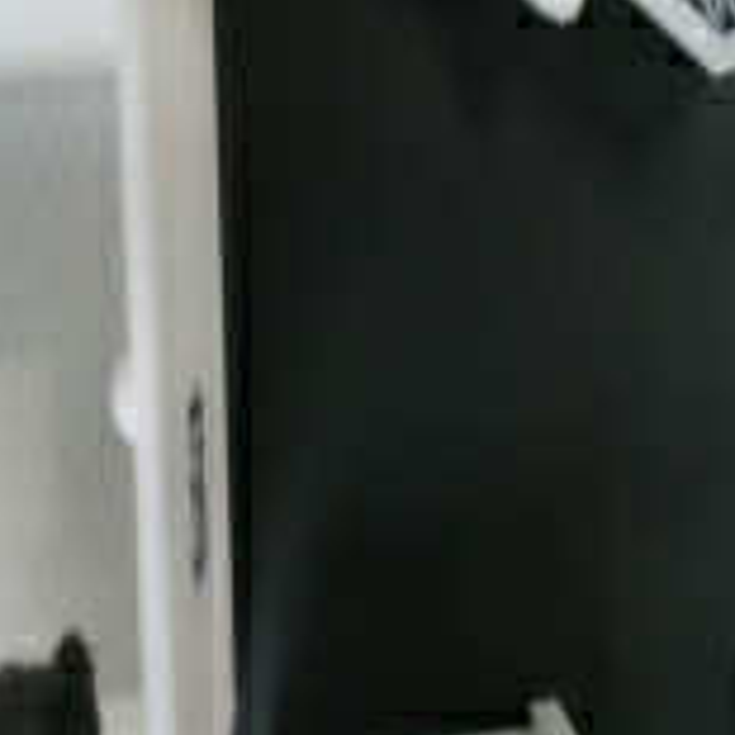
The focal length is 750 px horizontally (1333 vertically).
- How far do you reckon the spot at column 523, row 704 is from the spot at column 358, row 229?
a: 54 millimetres
b: 89 millimetres
- b
- Based on this photo, what's the distance between the spot at column 348, row 595 and the spot at column 21, row 585?
a: 131 millimetres
b: 199 millimetres
c: 86 millimetres
- c
- What's the spatial distance between the spot at column 215, row 694 and the spot at column 182, row 405?
a: 26 millimetres
b: 52 millimetres
- b
- What distance separates the spot at column 215, row 694 from the camera?
a: 246 millimetres
b: 118 millimetres
c: 170 millimetres
- c
- Is the spot at column 21, row 585 less than 300 millimetres out from the lens?
a: Yes
b: No
- a
- Tell me: the spot at column 182, row 405 or the spot at column 358, row 229, which is nearer the camera?
a: the spot at column 182, row 405
b: the spot at column 358, row 229
- a
- How far back from the lens is the spot at column 229, row 272?
a: 203 millimetres
b: 617 millimetres
c: 354 millimetres
d: 1075 millimetres
- a
